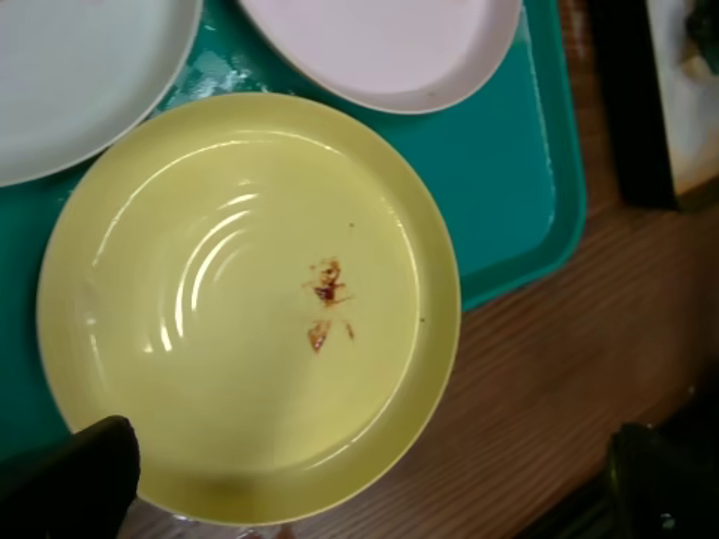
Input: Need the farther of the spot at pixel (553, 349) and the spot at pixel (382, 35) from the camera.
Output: The spot at pixel (553, 349).
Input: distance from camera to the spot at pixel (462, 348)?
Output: 30.4 cm.
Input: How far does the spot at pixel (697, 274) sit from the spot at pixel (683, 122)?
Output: 14.0 cm.
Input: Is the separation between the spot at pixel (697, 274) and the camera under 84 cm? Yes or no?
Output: Yes.
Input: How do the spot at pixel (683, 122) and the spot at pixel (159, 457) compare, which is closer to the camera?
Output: The spot at pixel (159, 457).
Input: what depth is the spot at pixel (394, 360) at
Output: 25.6 cm.
